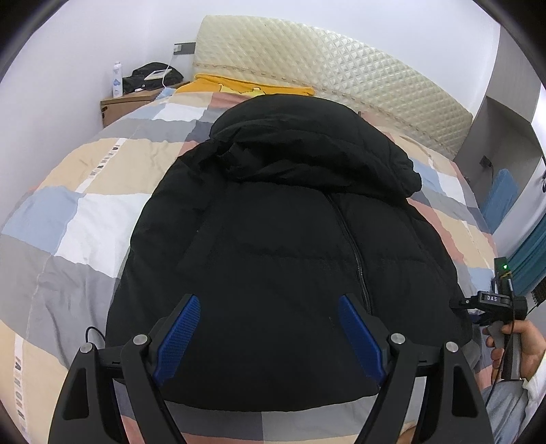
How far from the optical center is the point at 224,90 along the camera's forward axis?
71.2 centimetres

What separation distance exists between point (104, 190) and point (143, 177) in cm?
9.0

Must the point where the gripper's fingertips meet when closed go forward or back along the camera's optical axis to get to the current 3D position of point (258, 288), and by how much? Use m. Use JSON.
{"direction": "forward", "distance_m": 0.073}

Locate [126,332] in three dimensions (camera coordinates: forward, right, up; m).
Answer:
(0.136, -0.125, -0.082)

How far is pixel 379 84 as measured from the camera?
0.79 meters

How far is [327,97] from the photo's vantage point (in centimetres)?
91.4

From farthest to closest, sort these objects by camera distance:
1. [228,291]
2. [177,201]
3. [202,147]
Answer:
[202,147], [177,201], [228,291]

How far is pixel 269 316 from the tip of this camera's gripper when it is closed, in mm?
67

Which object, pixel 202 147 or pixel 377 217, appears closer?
pixel 202 147

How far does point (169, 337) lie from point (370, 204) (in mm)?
390

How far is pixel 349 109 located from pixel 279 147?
200 mm

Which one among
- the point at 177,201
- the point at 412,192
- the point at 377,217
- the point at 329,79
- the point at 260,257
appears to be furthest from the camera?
the point at 329,79

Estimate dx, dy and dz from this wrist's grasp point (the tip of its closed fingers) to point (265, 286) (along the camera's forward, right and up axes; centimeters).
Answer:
(7.7, -0.5, -1.4)

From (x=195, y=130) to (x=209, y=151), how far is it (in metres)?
0.32

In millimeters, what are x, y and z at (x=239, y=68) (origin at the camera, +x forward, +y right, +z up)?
(847, -170, 913)

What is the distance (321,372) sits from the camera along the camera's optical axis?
0.16 meters

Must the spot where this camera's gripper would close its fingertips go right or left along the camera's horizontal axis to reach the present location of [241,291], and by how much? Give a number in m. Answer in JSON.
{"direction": "left", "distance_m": 0.028}

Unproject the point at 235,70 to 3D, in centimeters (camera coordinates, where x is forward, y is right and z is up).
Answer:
(85.3, -18.9, 90.6)

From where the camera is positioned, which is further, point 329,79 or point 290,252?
point 329,79

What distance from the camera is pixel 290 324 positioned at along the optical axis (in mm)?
185

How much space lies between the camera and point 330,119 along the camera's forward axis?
1.049ft

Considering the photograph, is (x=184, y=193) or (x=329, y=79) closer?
(x=184, y=193)

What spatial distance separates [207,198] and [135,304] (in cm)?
19.6

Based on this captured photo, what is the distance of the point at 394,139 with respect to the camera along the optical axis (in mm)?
752

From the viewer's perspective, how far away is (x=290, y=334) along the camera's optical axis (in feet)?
0.59

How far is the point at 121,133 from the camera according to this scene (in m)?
0.47

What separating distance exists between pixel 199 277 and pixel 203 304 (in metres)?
0.03
